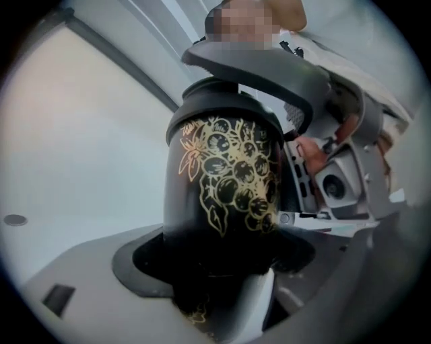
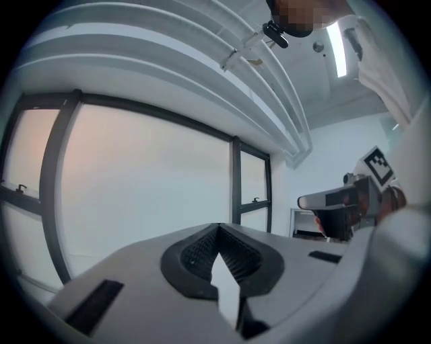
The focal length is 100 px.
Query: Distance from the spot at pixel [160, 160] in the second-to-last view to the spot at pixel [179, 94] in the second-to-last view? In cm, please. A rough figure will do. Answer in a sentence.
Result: Going straight from the spot at pixel [179, 94] in the second-to-last view to the spot at pixel [160, 160] in the second-to-last view covers 70 cm.
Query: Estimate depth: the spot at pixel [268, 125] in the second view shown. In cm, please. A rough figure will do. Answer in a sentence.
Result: From the lens, the spot at pixel [268, 125] in the second view shown is about 129 cm away.
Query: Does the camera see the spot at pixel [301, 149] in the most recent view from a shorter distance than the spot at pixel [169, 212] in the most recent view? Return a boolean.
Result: false
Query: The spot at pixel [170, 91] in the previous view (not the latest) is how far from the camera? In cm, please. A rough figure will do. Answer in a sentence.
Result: The distance from the camera to the spot at pixel [170, 91] in the previous view (not the latest) is 80 cm.
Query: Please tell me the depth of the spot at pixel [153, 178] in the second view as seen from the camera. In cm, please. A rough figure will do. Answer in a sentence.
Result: The spot at pixel [153, 178] in the second view lies at roughly 70 cm from the camera.
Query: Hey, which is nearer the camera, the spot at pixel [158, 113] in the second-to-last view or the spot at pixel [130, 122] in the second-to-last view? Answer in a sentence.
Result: When the spot at pixel [158, 113] in the second-to-last view and the spot at pixel [130, 122] in the second-to-last view are compared by distance to the camera, the closer is the spot at pixel [130, 122] in the second-to-last view.
